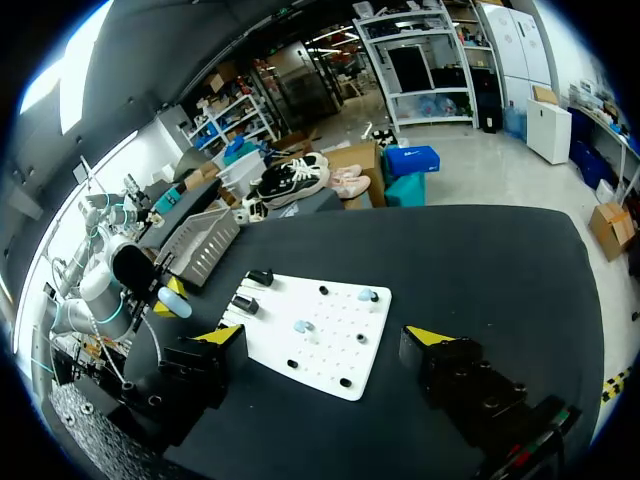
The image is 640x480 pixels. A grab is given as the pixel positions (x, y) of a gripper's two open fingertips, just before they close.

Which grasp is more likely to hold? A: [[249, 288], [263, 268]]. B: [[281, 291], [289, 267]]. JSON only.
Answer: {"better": "A", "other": "misses"}

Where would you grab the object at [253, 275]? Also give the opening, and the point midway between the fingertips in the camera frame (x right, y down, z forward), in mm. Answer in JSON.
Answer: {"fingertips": [[250, 281], [280, 280]], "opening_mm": 77, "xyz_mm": [-113, 56, 382]}

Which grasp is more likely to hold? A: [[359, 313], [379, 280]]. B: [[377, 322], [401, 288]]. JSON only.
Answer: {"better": "A", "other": "misses"}

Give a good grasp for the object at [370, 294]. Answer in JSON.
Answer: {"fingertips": [[361, 307], [375, 285]]}

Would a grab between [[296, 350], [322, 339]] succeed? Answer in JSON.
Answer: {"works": false, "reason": "misses"}

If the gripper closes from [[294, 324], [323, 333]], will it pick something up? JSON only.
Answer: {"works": true}

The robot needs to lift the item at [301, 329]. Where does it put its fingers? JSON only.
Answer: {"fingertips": [[304, 341], [311, 318]]}

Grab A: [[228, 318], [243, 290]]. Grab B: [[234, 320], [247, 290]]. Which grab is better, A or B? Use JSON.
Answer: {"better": "B", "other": "slips"}

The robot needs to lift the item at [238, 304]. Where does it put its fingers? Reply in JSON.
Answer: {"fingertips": [[240, 317], [251, 296]]}

